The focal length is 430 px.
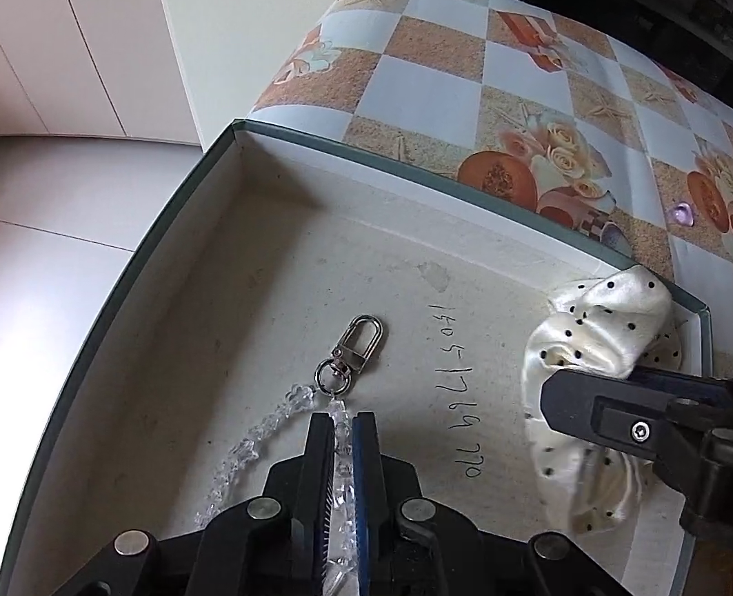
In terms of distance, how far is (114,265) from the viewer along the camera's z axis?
0.78m

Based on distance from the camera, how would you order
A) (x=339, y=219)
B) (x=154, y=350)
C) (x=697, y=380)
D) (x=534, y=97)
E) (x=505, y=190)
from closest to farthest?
(x=697, y=380) < (x=154, y=350) < (x=339, y=219) < (x=505, y=190) < (x=534, y=97)

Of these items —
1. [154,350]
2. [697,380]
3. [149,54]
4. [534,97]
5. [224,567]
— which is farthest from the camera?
[149,54]

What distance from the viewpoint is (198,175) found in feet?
0.45

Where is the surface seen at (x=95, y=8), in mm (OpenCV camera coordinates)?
(-465, -520, 505)

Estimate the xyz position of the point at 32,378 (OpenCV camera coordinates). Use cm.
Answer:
(-68.2, 15.8, 66.4)

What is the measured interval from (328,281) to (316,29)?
21.7 centimetres

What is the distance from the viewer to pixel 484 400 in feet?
0.47

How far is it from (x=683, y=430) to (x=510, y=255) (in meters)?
0.10

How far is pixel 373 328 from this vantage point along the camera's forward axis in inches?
5.91

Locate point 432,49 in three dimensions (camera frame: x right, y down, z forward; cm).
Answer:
(4.5, -16.5, 24.5)

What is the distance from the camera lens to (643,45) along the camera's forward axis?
23.39 inches

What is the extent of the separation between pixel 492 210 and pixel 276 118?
0.12 meters

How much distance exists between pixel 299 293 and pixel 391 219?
47 millimetres

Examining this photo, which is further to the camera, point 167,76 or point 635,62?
point 167,76

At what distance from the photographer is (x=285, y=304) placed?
0.495 ft

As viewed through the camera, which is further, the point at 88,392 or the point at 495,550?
the point at 88,392

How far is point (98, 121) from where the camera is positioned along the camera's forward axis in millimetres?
789

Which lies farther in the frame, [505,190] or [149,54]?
[149,54]

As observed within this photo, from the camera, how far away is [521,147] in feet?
0.69

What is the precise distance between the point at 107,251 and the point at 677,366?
95.6 centimetres

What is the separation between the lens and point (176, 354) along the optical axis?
13.8 centimetres

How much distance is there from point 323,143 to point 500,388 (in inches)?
4.27
